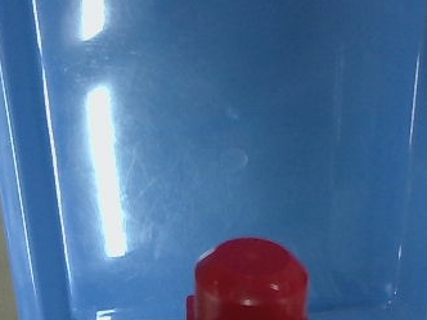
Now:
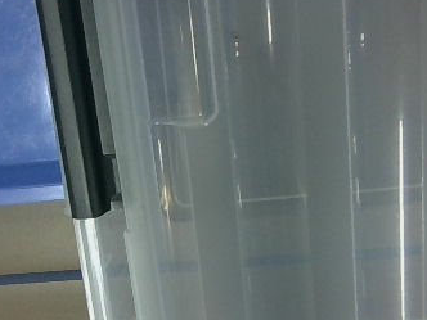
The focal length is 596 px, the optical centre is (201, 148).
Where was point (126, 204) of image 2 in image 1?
out of view
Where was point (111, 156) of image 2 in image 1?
out of view
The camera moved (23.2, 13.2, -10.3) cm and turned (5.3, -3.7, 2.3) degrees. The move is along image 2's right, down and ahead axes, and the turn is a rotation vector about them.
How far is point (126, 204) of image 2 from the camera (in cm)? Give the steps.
Same point in image 1: out of view, so can't triangulate
Estimated depth ≈ 31.7 cm
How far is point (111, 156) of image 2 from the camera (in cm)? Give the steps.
Same point in image 1: out of view, so can't triangulate
Estimated depth ≈ 30.7 cm
